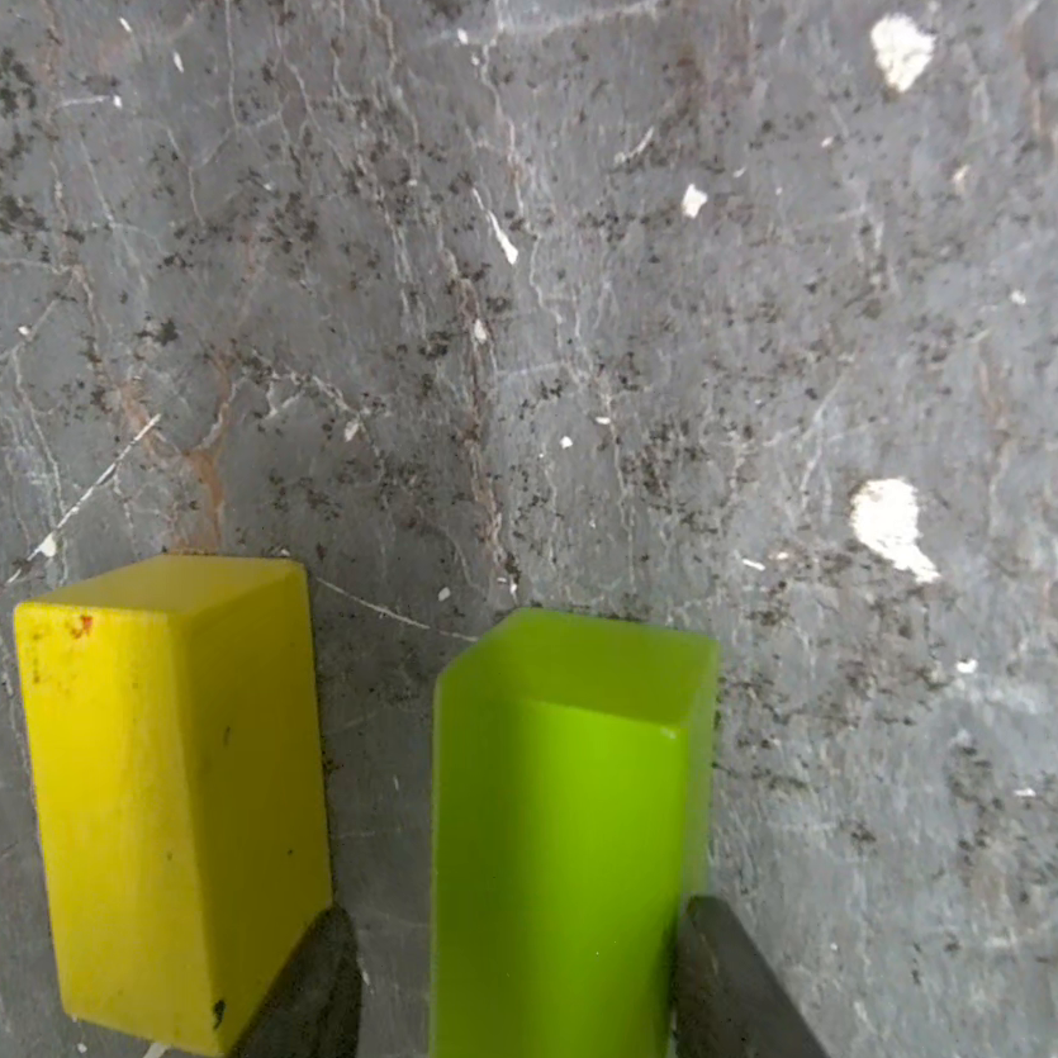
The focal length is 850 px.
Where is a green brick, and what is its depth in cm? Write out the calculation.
Position in the image: (573, 708)
Opposite edges: (434, 917), (674, 933)
Apparent size = √((674 − 434)² + (933 − 917)²) = 241 px
Real size ≈ 2.6 cm
Depth = focal length × real size ÷ apparent size = 850 × 2.6 ÷ 241 = 9.2 cm
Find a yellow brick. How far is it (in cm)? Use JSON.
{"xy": [167, 655], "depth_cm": 10.8}
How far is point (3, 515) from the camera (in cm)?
15.5
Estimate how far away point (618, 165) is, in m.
0.109
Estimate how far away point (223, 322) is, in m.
0.133
